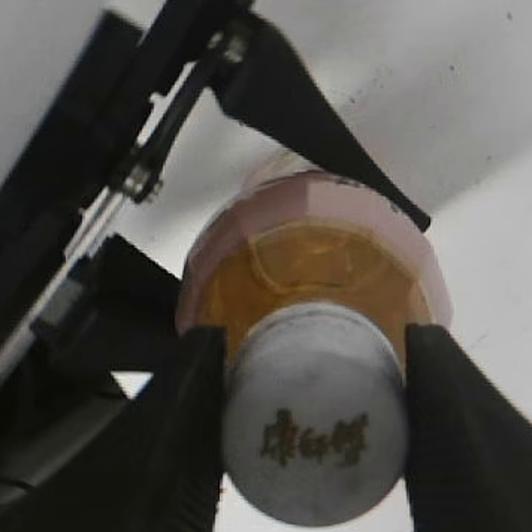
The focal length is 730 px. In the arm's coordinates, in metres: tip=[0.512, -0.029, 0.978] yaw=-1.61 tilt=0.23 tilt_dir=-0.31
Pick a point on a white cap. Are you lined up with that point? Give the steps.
White cap: pixel (314, 413)
Spot straight below the gripper: (317, 382)
Error right in the image ≈ -0.002 m
Error up in the image ≈ 0.003 m
Image right, in the arm's axes = (cos(yaw), sin(yaw)) = (cos(-1.61), sin(-1.61)) = (-0.039, -0.999)
Image up, in the arm's axes = (-sin(yaw), cos(yaw)) = (0.999, -0.039)
Move = error right × image right + error up × image up = -0.002 × (-0.039, -0.999) + 0.003 × (0.999, -0.039) = (0.003, 0.002) m
Goal = tip + move = (0.512, -0.029) + (0.003, 0.002) = (0.515, -0.027) m
Distance to move = √(0.003² + 0.002²) = 0.004 m
Lined up (within 0.02 m)? 0.004 < 0.02, so yes
